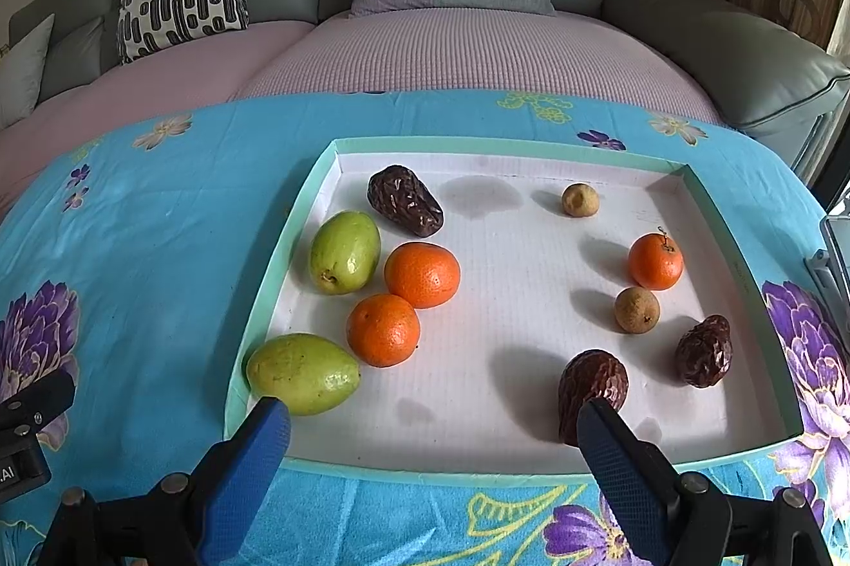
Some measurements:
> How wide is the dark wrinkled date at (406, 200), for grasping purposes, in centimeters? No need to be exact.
roughly 3 centimeters
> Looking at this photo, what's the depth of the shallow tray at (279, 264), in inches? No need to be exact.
roughly 8 inches
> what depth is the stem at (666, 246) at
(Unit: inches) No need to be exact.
roughly 8 inches
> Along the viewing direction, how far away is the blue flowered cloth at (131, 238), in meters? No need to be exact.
roughly 0.27 meters
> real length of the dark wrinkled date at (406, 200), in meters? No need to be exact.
roughly 0.05 meters
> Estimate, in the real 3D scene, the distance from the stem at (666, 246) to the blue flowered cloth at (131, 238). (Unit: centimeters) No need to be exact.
roughly 41 centimeters
